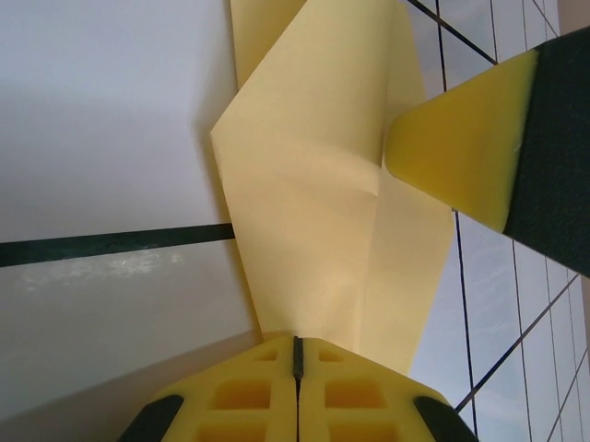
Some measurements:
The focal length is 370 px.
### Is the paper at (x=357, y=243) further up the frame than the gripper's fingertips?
yes

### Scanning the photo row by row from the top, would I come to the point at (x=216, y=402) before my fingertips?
no

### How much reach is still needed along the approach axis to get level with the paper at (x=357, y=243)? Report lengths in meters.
0.033 meters

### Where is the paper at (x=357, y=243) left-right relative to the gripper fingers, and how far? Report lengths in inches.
right by 0.7 inches

